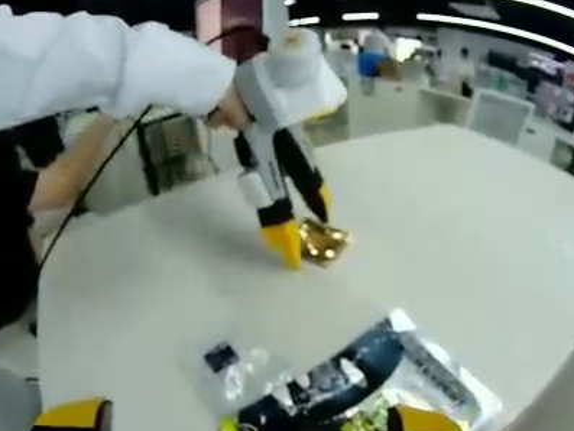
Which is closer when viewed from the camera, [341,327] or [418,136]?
[341,327]

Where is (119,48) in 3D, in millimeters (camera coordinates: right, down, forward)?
(-117, -131, 178)

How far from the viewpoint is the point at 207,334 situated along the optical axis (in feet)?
0.721

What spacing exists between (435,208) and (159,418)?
0.403 meters

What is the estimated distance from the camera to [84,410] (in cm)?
6.3

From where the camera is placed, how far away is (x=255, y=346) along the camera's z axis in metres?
0.210

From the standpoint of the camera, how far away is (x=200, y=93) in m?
0.234

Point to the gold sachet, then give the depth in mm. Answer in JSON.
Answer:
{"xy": [321, 242], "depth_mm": 315}

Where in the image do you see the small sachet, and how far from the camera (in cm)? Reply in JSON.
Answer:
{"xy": [229, 365], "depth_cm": 19.5}

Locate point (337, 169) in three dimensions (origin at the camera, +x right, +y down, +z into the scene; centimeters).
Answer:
(8.6, -7.8, 51.1)

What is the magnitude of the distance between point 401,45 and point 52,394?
15.730 ft

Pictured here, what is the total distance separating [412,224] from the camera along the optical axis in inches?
14.02

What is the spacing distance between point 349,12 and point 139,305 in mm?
5002

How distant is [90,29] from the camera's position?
15.8 cm

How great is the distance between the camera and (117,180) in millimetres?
1565

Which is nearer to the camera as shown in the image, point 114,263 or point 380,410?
point 380,410

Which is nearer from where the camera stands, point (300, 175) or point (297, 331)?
point (297, 331)

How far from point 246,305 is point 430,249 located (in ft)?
0.680

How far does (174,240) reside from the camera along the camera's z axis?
34.1 centimetres
